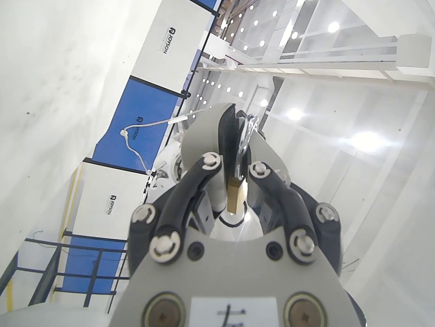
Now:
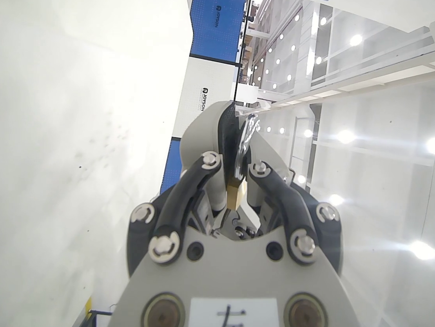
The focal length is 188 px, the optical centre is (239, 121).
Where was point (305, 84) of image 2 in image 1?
[275, 56]
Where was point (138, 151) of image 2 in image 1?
[92, 93]
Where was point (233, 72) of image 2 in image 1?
[208, 19]
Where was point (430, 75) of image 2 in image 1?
[380, 81]
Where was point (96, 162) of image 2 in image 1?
[45, 106]
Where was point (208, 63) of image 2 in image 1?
[184, 1]
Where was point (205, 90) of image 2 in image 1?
[172, 30]
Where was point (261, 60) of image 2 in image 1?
[239, 15]
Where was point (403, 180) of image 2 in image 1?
[328, 161]
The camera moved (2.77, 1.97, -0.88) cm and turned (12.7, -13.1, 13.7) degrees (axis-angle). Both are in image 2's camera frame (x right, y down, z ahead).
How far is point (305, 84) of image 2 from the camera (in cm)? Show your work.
Same point in image 1: (275, 56)
Lens distortion: small
With the camera's turn undone = (275, 56) rotated by (-12.7, 13.1, -13.7) degrees = (307, 86)
Disparity in x = 307 - 305 = 2 px, too small to triangulate
Estimated depth: about 590.9 cm
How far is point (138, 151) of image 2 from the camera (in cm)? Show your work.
Same point in image 1: (92, 93)
Lens distortion: too large to triangulate
Estimated depth: about 35.4 cm
